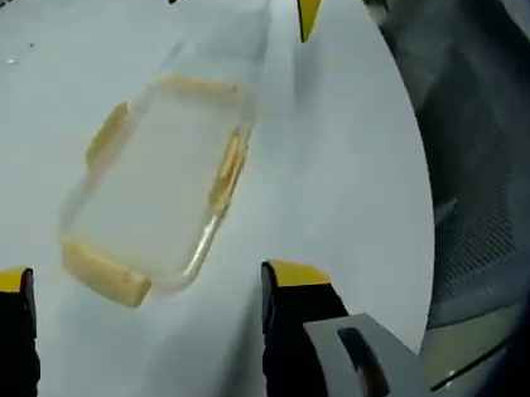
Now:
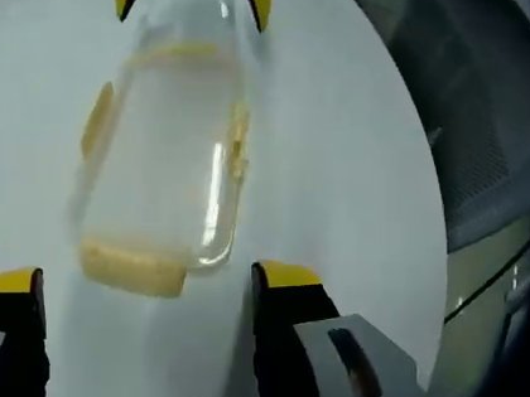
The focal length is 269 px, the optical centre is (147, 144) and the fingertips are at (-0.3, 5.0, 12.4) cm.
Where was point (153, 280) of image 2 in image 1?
[120, 287]
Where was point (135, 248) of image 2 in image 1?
[112, 255]
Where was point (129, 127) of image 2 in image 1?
[136, 147]
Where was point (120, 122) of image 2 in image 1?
[129, 141]
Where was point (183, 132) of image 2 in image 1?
[182, 160]
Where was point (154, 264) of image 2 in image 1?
[124, 271]
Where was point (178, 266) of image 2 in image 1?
[144, 277]
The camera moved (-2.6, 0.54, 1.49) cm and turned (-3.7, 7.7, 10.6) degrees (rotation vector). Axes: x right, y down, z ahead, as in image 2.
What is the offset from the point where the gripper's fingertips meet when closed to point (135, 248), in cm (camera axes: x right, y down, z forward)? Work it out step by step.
In image 1: (112, 255)
Lens distortion: small
Without the rotation = (112, 255) rotated by (3.7, -7.7, -10.6) degrees = (96, 245)
Shift in x = 96 − 135 = -39 px
Pixels from centre = 96 − 147 = -51 px
Depth = (focal length × move right − pixels from centre × move ahead) ÷ shift = (269 × (-2.6) − (-51) × 1.49) ÷ (-39) = (-699.4 − (-75.99)) ÷ (-39) = -623.41 ÷ (-39) = 16.0 cm
Right of the camera ≈ -0.8 cm
Down from the camera ≈ 6.6 cm
From the fingertips = (right, down, depth) − fingertips = (-0.8, 6.6, 16.0) − (-0.3, 5.0, 12.4) = (-0.5, 1.6, 3.6) cm
Would closing now pinch that exact spot? no
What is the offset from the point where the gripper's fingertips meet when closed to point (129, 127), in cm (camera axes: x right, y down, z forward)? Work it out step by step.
In image 1: (136, 147)
Lens distortion: small
Without the rotation = (136, 147) rotated by (3.7, -7.7, -10.6) degrees = (99, 135)
Shift in x = 99 − 129 = -30 px
Pixels from centre = 99 − 147 = -48 px
Depth = (focal length × move right − pixels from centre × move ahead) ÷ shift = (269 × (-2.6) − (-48) × 1.49) ÷ (-30) = (-699.4 − (-71.52)) ÷ (-30) = -627.88 ÷ (-30) = 20.9 cm
Right of the camera = (x − centre x) × depth ÷ focal length = (129 − 147) × 20.9 ÷ 269 = -1.4 cm
Down from the camera = (y − centre y) × depth ÷ focal length = (127 − 144) × 20.9 ÷ 269 = -1.3 cm
From the fingertips = (right, down, depth) − fingertips = (-1.4, -1.3, 20.9) − (-0.3, 5.0, 12.4) = (-1.1, -6.3, 8.5) cm
Would closing now pinch that exact spot? no
